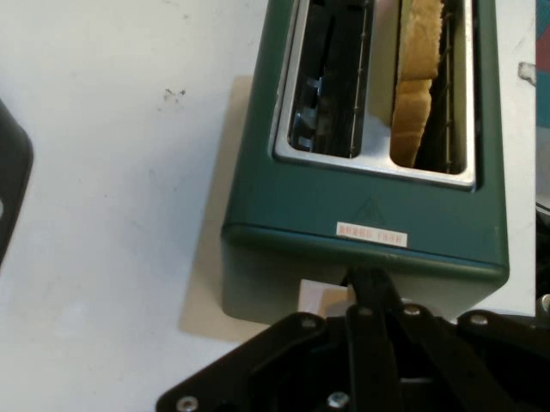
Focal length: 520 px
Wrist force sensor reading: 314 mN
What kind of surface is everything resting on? It is a plain white surface with a few small dark marks on it.
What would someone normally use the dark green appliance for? It is a toaster, used for browning slices of bread.
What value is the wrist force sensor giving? 314 mN
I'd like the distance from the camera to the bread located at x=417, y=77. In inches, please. 8.8in, roughly.
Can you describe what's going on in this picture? A dark green toaster with a metal-trimmed top stands on a white surface, with a slice of bread in its right slot and the left slot empty. A black gripper reaches in from the bottom edge, close to the front of the toaster. Parts of other dark objects show at the left and right edges.
